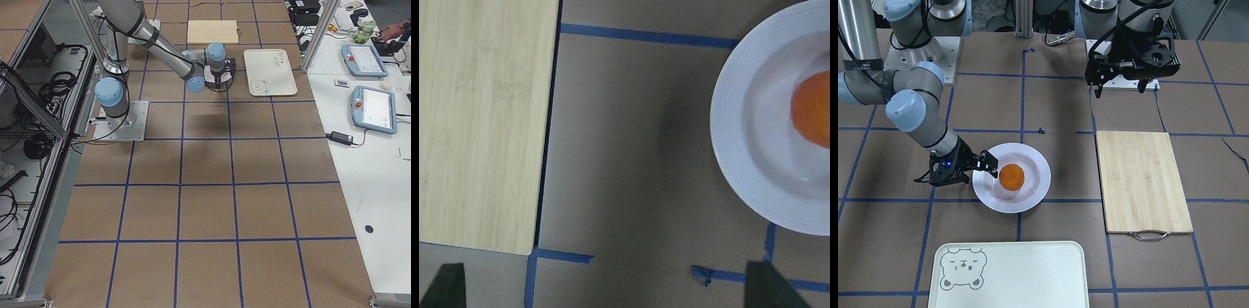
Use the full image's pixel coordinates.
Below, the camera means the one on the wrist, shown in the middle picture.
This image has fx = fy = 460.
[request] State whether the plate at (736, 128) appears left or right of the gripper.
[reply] right
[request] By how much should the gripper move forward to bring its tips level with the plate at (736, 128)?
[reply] 27.8 cm
